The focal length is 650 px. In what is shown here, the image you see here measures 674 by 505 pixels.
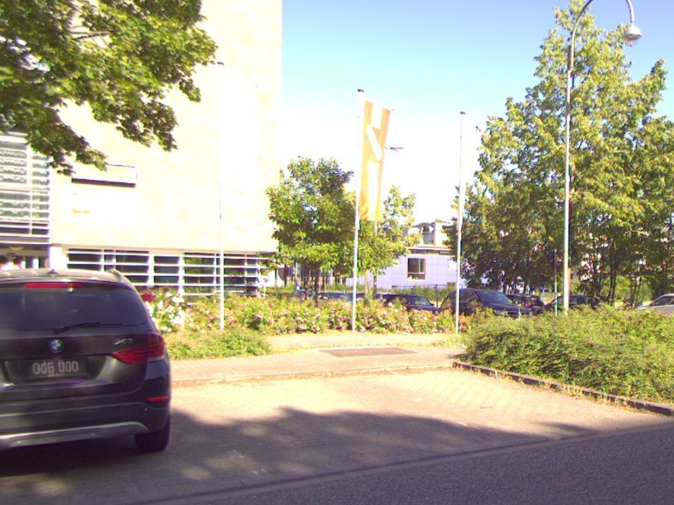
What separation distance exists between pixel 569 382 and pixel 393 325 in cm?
856

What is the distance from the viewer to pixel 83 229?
21902 mm

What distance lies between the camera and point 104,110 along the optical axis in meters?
10.7

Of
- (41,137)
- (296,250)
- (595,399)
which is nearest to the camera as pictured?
(595,399)

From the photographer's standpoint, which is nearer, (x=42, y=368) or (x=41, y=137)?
(x=42, y=368)

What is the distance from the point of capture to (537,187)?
1966cm

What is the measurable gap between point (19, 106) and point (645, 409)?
10.1 metres

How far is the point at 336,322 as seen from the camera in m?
17.9

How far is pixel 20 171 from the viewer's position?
837 inches

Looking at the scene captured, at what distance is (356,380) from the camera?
9120 millimetres

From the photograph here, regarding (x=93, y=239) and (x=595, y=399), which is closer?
(x=595, y=399)

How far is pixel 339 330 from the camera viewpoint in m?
15.0

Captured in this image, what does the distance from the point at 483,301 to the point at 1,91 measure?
486 inches

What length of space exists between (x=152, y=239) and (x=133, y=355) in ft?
59.5

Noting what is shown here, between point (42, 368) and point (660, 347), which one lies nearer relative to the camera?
point (42, 368)

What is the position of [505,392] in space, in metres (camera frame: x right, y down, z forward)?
(2.21, 1.77, 8.25)

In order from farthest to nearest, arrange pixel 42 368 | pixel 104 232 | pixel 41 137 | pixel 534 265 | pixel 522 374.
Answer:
1. pixel 534 265
2. pixel 104 232
3. pixel 41 137
4. pixel 522 374
5. pixel 42 368

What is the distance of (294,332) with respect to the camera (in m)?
14.6

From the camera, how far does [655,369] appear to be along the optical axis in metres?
7.88

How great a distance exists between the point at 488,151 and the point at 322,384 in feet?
45.4

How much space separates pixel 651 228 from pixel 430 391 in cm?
2632

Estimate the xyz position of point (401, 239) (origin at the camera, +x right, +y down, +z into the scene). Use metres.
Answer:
(3.53, -0.68, 34.61)

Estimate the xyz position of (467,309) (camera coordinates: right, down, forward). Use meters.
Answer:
(3.75, 1.58, 18.22)
